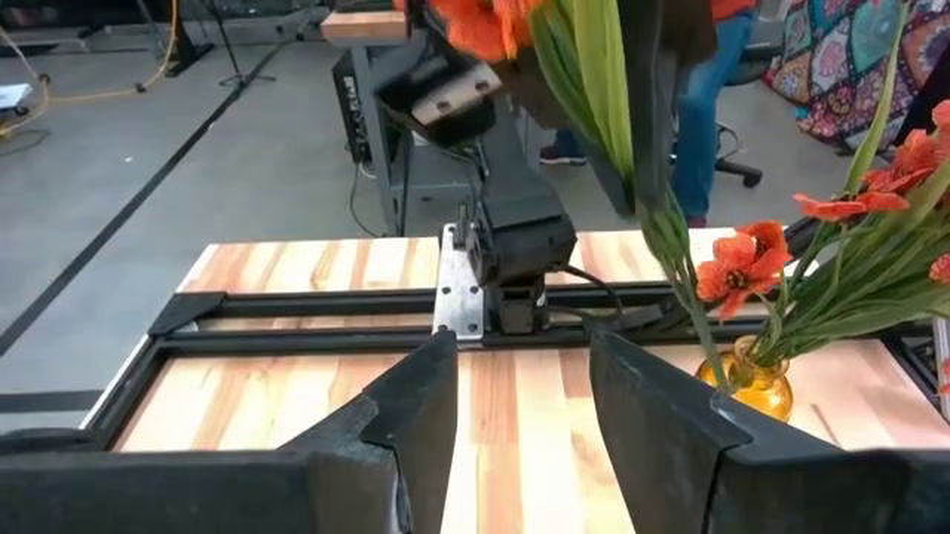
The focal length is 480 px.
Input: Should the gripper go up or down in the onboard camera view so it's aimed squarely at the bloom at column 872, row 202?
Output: Up
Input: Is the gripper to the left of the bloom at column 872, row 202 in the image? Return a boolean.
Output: True
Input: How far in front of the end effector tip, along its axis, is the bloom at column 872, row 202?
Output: 7.9 cm
